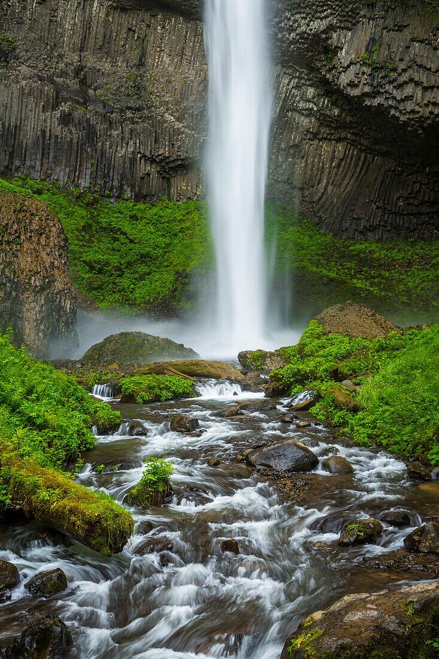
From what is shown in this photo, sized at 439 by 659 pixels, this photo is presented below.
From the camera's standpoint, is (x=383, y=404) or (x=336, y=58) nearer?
(x=383, y=404)

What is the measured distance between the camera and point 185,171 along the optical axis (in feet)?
91.9

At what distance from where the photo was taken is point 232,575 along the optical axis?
409cm

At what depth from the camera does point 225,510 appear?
5.14 m

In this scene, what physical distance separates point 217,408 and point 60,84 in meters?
24.6

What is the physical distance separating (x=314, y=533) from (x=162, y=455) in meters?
2.79

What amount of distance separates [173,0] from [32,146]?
37.9 feet

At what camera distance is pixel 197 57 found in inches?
1113

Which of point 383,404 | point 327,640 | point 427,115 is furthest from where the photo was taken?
point 427,115

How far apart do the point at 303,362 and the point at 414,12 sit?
2042 centimetres

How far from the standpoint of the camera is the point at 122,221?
2641 cm

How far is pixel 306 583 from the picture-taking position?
3924mm

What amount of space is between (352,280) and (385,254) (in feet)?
9.76

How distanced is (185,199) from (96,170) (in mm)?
5233

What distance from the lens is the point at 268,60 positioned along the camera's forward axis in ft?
86.5

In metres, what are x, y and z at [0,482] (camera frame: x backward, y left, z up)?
(-4.45, 2.02, -1.42)

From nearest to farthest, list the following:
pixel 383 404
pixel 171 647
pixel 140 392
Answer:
pixel 171 647 → pixel 383 404 → pixel 140 392

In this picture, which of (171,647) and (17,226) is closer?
(171,647)

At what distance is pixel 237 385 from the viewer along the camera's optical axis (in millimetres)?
12375

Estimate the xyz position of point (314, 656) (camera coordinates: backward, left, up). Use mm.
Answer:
(-2438, -483, -1660)

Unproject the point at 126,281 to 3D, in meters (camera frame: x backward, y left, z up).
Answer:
(-24.48, 4.73, 2.46)

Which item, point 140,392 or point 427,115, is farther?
point 427,115

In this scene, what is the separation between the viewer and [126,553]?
4.26 meters
